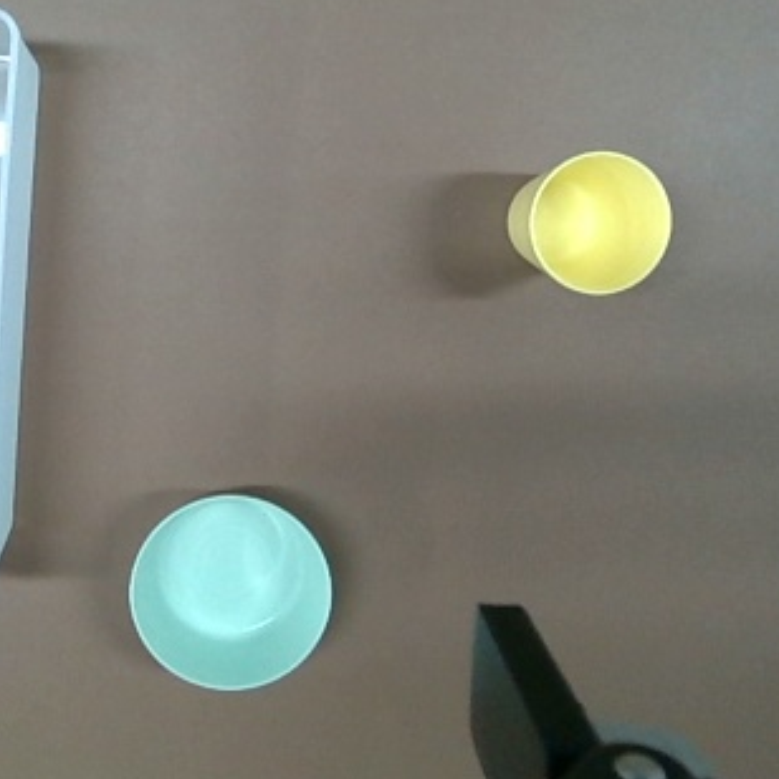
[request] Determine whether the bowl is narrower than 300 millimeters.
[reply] Yes
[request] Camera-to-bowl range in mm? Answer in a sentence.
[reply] Looking through the camera, the bowl is about 624 millimeters away.
